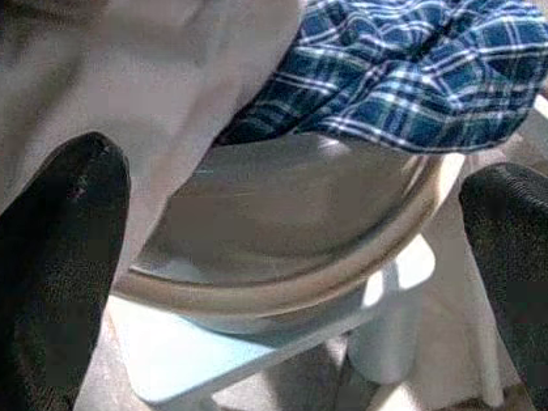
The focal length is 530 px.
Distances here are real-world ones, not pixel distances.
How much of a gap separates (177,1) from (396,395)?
66.5cm

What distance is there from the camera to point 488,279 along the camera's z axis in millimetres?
99

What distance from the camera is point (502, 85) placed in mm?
199

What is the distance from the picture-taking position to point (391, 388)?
727mm

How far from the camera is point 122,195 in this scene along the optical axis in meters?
0.101

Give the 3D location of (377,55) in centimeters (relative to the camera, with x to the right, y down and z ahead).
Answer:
(4.0, -5.8, 20.4)

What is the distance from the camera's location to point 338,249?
0.312m

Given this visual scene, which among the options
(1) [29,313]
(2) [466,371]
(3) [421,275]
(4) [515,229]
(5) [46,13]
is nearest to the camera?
(1) [29,313]

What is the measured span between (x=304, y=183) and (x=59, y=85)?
87mm

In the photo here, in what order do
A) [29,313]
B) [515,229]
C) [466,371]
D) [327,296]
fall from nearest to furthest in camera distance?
[29,313], [515,229], [327,296], [466,371]

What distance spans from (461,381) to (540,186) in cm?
70.9

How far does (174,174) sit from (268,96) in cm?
5.5

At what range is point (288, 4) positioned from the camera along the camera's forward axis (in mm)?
200

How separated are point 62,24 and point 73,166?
91mm

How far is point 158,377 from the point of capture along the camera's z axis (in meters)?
0.453

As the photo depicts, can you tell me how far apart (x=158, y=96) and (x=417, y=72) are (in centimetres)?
9.3

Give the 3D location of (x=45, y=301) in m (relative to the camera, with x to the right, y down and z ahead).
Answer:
(-0.029, 0.012, 0.067)

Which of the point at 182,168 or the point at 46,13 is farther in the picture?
the point at 182,168

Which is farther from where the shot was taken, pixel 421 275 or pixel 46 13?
pixel 421 275

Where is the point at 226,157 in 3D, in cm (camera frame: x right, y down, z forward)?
(-1.7, -1.7, 18.4)

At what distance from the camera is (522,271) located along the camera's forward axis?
86mm

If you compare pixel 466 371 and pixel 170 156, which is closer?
pixel 170 156

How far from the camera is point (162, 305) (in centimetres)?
26.9
